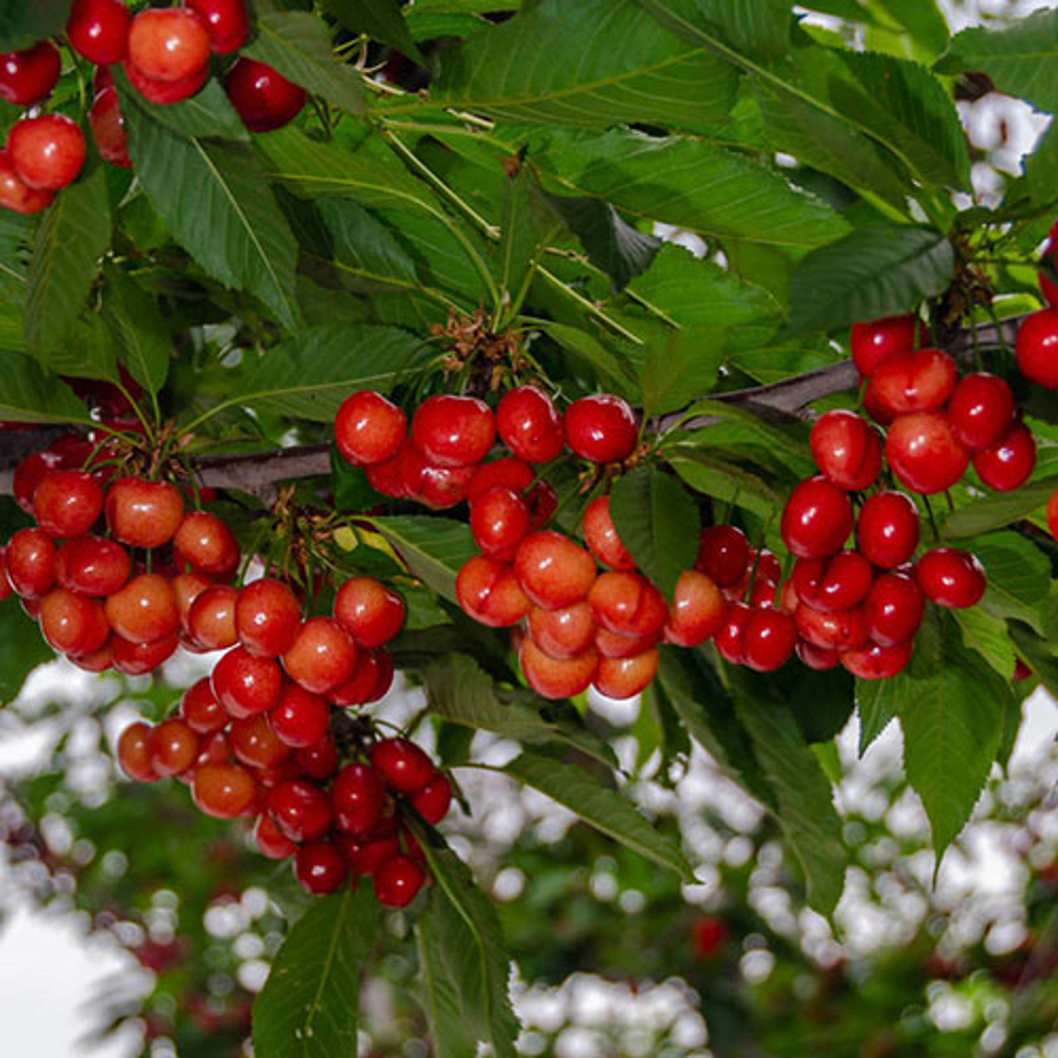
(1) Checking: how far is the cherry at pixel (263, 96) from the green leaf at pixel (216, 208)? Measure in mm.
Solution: 33 mm.
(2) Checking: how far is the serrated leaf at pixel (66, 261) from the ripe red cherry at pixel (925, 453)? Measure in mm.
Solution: 226 mm.
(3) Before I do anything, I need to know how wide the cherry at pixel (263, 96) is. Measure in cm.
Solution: 2.1 cm.
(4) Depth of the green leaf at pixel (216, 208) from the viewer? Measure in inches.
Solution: 22.2 in.
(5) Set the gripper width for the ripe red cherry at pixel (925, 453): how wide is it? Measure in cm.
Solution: 2.2 cm.
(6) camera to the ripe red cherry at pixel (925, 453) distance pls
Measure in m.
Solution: 0.539 m.
